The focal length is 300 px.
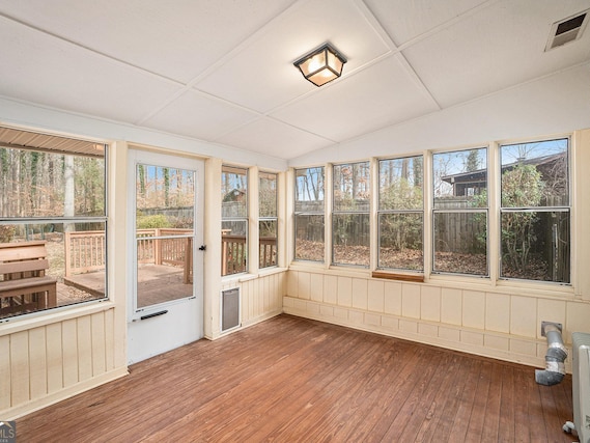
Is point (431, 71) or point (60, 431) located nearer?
point (60, 431)

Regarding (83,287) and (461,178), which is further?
(461,178)

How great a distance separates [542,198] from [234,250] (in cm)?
350

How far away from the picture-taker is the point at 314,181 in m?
4.58

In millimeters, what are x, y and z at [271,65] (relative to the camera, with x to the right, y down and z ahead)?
(-181, -1142, 2205)

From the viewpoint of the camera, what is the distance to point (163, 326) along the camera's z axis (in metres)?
3.18

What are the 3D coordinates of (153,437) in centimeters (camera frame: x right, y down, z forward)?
(-94, 144, 196)

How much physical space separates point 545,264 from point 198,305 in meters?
3.77

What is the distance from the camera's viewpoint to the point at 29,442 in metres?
1.87

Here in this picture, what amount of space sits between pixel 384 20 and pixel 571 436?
3.00m

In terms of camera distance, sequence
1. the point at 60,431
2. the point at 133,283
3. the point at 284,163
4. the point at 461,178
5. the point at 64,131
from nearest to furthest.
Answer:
the point at 60,431 < the point at 64,131 < the point at 133,283 < the point at 461,178 < the point at 284,163

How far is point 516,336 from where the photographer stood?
316 cm

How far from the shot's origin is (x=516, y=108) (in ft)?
10.4

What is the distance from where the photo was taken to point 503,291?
3.26 metres

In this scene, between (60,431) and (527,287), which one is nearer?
(60,431)

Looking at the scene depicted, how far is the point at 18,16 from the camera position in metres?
1.43

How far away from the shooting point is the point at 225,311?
370 cm

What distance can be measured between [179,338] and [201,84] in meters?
2.67

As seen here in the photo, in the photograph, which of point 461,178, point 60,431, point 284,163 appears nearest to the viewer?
point 60,431

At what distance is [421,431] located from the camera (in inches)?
83.3

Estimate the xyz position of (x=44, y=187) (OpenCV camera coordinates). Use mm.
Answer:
(-2057, -280, 2372)

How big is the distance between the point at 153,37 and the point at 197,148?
167 centimetres

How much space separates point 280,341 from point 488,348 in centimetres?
223
